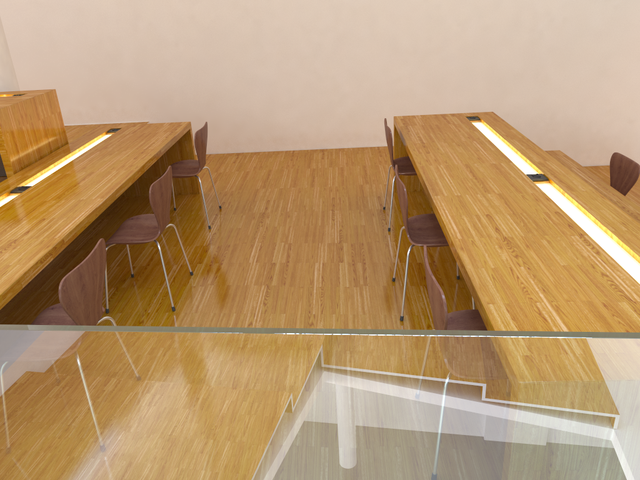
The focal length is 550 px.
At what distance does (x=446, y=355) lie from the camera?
130cm

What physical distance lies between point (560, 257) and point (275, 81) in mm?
4173

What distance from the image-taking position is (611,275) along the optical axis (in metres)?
1.84

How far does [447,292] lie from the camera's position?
2979 mm

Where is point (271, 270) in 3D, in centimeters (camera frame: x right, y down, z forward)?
(-29, 19, 332)

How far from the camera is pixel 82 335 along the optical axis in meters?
1.39

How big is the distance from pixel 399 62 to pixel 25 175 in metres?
3.61

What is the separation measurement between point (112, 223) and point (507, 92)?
3955mm

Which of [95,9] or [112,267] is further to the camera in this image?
[95,9]

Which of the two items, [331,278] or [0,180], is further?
[0,180]

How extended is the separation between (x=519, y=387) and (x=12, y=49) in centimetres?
592

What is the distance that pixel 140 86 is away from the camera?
562cm

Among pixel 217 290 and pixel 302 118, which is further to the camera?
pixel 302 118

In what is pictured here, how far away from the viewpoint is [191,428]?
1.48 m

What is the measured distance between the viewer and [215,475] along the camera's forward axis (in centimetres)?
154

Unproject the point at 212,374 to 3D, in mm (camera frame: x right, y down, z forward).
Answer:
(-270, 338, 1398)

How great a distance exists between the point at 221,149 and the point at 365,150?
1526 mm

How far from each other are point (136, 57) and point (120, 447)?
15.8 feet

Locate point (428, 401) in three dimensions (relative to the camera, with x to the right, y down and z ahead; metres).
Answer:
(0.27, 0.40, 1.36)

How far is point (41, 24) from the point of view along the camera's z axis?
5.40 meters

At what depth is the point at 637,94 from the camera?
5540 mm

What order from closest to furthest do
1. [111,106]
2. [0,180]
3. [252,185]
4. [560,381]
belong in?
[560,381] → [0,180] → [252,185] → [111,106]

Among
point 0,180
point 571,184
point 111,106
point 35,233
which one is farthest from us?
point 111,106
